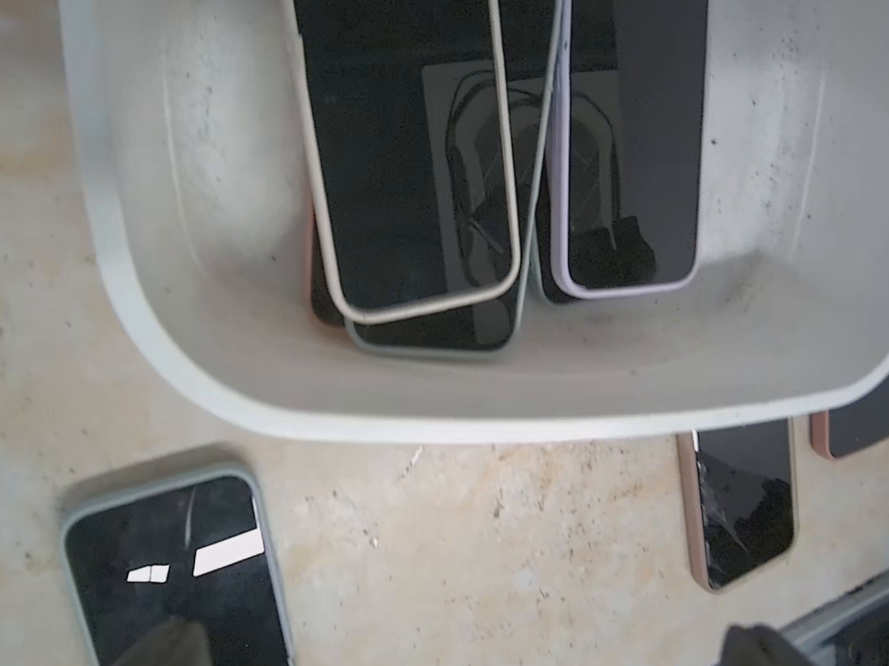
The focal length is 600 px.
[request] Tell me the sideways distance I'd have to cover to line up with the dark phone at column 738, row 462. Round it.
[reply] Right by 17 centimeters.
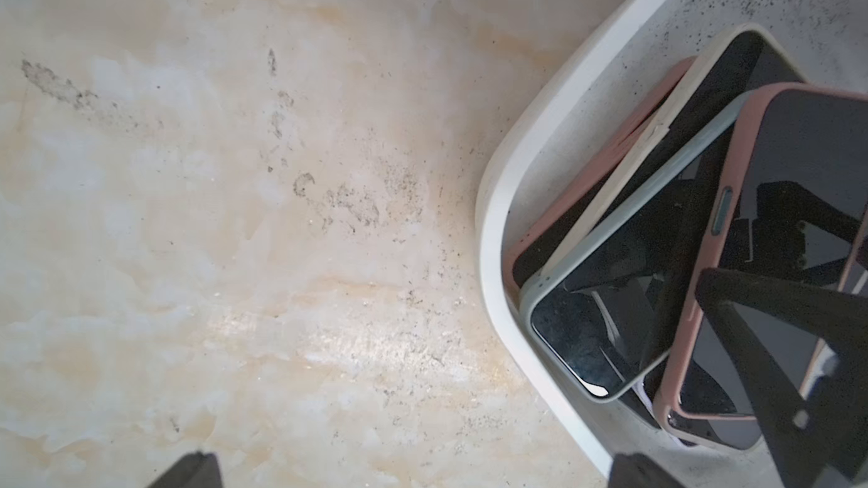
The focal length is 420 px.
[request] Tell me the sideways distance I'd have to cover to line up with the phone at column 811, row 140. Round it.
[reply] Right by 18 centimeters.
